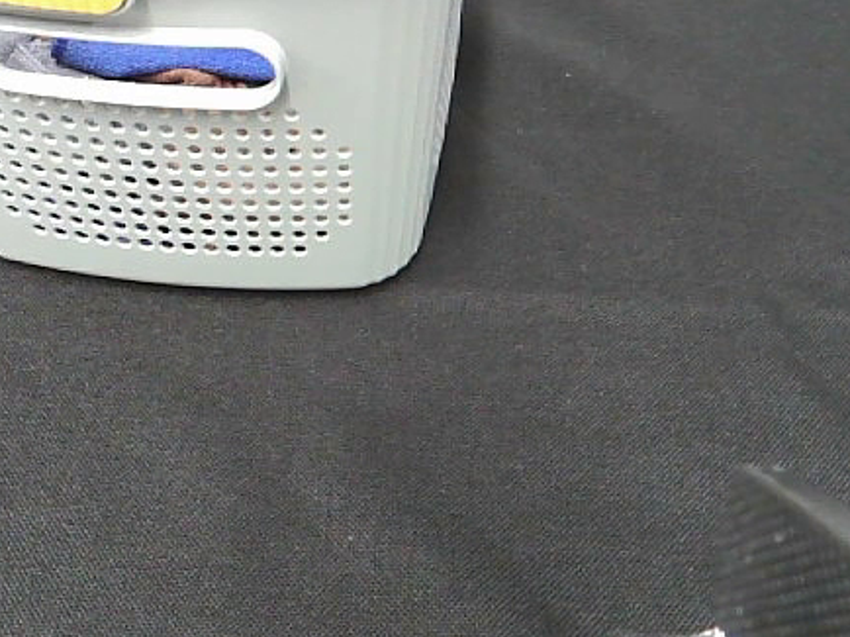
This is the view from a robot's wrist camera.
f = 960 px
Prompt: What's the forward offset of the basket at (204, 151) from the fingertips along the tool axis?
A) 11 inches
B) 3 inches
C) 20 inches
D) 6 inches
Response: A

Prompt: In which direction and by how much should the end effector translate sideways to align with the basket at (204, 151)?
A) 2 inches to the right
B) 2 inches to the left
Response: B

